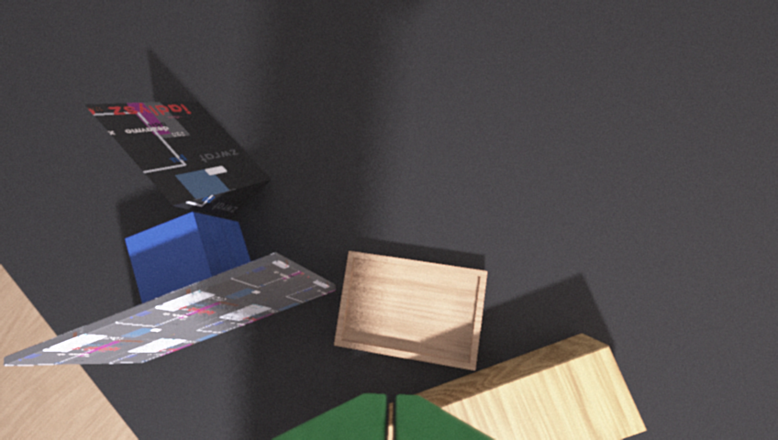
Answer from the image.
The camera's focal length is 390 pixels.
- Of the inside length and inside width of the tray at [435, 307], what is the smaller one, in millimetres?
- 63 mm
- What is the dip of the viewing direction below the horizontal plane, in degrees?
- 81°
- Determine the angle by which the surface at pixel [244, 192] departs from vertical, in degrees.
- 0°
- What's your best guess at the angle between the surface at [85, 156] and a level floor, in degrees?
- 0°
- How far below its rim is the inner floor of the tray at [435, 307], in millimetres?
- 8 mm
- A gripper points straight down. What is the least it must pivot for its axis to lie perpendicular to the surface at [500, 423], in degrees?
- 0°
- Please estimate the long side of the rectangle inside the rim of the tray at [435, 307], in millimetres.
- 97 mm
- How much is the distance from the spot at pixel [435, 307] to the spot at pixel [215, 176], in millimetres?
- 194 mm
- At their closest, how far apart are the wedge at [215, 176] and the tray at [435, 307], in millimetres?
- 92 mm
